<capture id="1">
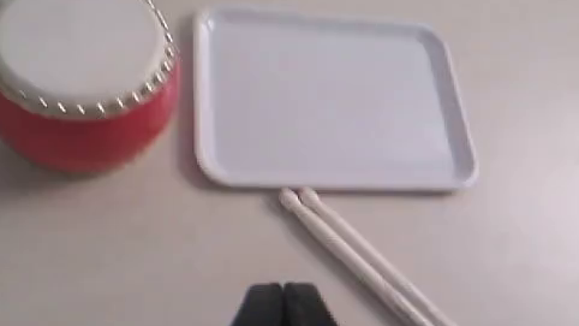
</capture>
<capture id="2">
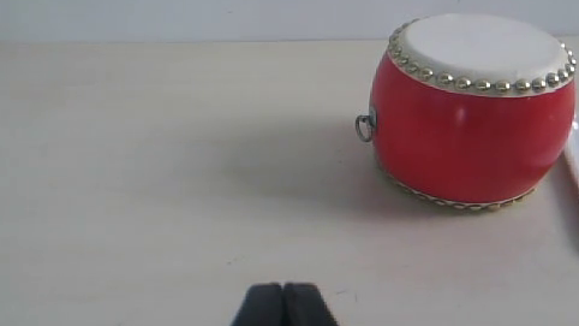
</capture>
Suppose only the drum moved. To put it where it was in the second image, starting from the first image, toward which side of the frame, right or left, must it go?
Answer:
Right.
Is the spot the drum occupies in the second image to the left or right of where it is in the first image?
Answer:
Right.
